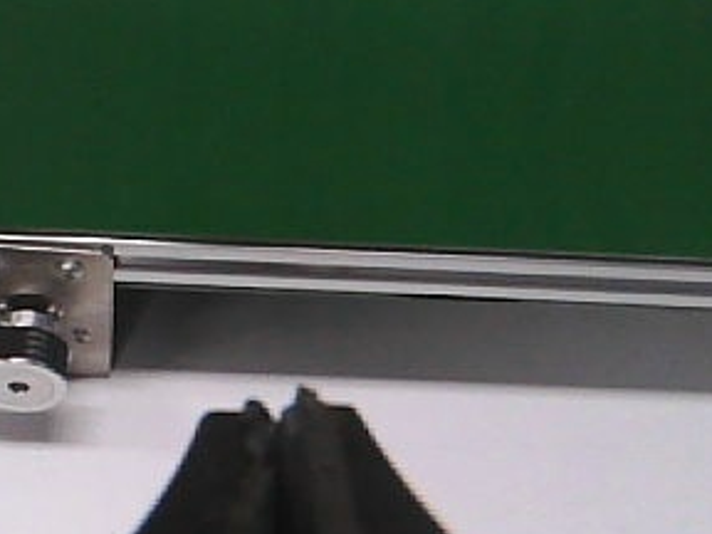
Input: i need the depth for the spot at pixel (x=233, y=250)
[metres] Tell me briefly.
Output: The distance from the camera to the spot at pixel (x=233, y=250) is 0.346 m.
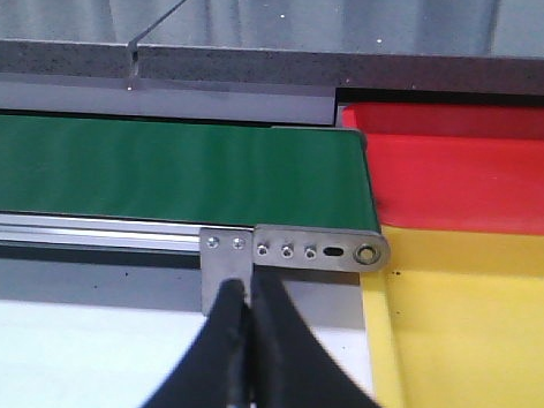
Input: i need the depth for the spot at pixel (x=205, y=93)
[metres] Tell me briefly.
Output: The distance from the camera to the spot at pixel (x=205, y=93) is 0.633 m.
